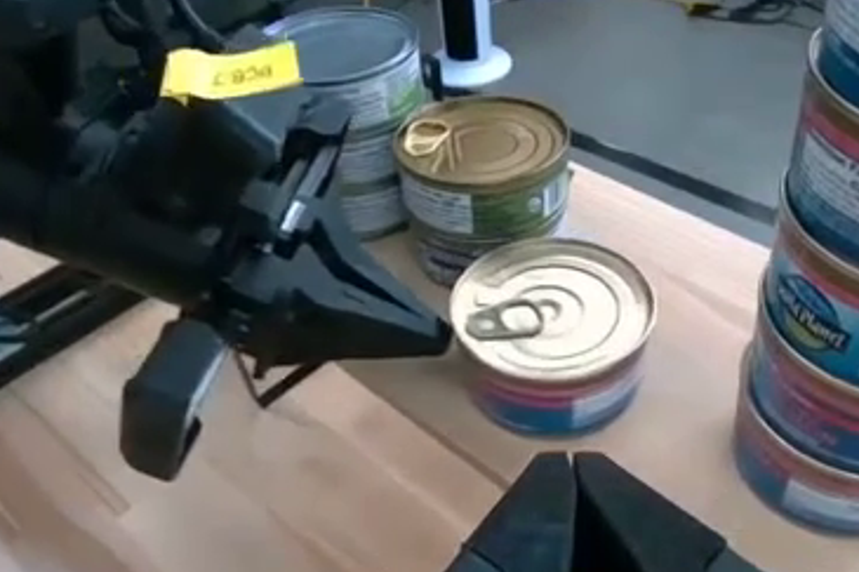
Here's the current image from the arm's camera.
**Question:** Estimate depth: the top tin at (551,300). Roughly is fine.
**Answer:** The top tin at (551,300) sits about 33 cm away.

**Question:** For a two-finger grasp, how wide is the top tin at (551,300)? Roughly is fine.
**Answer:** 9 cm

